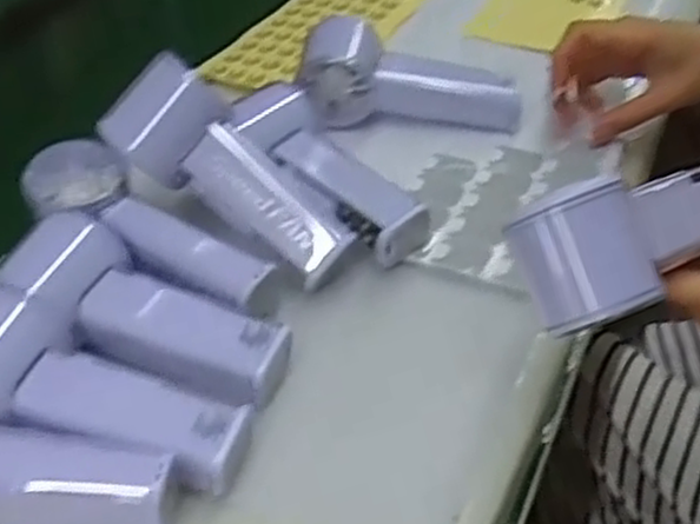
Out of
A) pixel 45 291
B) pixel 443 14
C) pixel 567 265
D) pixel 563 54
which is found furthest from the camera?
pixel 443 14

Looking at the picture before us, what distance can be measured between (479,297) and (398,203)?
0.070 m

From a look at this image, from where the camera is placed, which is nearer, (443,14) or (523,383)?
(523,383)

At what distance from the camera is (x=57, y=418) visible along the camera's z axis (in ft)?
1.297

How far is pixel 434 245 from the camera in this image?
1.712ft

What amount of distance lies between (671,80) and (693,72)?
0.014 metres

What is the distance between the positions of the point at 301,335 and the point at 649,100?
0.270 m

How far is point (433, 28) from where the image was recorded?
710mm

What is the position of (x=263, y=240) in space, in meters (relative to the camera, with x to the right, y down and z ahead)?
(-0.047, -0.011, 0.482)

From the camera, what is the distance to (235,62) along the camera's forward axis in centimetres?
67.9

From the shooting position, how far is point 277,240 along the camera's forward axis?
0.482 m

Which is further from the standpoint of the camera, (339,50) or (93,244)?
(339,50)

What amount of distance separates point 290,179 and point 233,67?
188 mm

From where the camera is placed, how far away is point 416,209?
499mm

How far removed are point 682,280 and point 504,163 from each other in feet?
0.602

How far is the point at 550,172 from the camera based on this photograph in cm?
57.1

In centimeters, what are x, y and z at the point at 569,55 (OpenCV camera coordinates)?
(13.9, -13.1, 56.2)

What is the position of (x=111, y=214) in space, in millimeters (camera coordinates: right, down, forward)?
(-128, -25, 480)

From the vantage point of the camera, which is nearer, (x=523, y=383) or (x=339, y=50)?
(x=523, y=383)

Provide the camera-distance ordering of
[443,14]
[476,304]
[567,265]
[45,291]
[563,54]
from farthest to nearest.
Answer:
[443,14], [563,54], [476,304], [45,291], [567,265]

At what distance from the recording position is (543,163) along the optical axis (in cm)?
57.6

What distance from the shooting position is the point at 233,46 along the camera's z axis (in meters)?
0.701

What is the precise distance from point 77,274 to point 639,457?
0.406 metres
